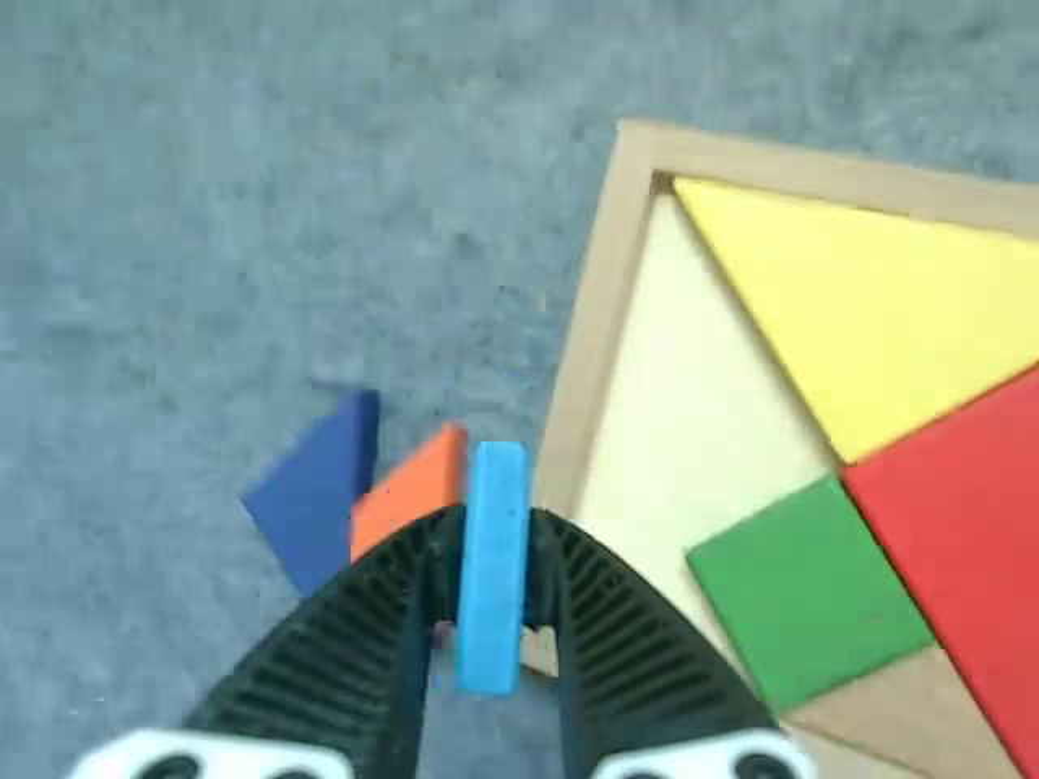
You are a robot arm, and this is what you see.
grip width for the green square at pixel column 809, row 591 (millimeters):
35
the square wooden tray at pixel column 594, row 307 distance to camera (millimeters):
167
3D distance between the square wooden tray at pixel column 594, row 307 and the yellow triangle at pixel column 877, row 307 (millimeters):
59
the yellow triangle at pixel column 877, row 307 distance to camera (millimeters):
147
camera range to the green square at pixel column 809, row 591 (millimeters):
149
